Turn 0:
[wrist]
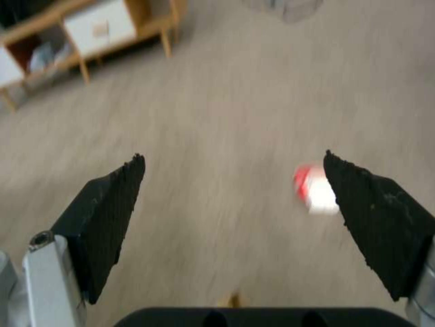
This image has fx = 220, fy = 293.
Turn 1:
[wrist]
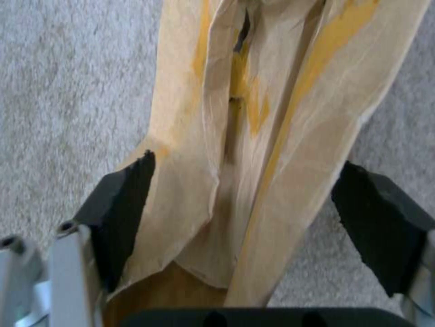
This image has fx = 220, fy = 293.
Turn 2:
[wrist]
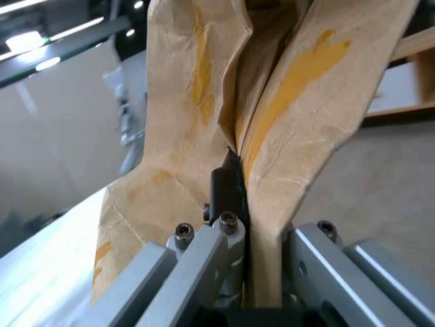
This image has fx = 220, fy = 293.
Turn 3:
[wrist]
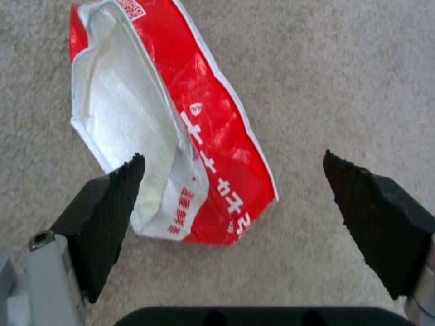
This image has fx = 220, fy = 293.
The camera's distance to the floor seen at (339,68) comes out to 23.5 centimetres.
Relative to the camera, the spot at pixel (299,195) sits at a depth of 19.8 centimetres.
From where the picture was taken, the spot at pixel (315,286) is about 18.9 centimetres away.
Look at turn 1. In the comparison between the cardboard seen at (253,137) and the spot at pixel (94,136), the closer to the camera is the cardboard seen at (253,137).
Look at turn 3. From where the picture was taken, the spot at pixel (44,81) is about 14.9 centimetres away.
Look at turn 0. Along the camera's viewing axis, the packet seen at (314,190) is 54.7 centimetres out.
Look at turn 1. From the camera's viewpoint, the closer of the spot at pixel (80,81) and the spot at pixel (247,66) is the spot at pixel (247,66).
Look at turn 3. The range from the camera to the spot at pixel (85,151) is 15.1 centimetres.
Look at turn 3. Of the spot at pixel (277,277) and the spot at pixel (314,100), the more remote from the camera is the spot at pixel (314,100).
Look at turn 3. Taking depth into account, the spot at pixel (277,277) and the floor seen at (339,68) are 17.5 centimetres apart.
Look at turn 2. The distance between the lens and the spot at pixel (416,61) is 115.1 centimetres.
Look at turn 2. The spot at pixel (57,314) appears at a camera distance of 43.2 centimetres.
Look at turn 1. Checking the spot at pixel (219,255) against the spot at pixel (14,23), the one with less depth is the spot at pixel (219,255).
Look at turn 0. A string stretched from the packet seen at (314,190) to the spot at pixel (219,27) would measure 117.9 centimetres.
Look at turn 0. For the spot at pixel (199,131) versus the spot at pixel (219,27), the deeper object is the spot at pixel (219,27).
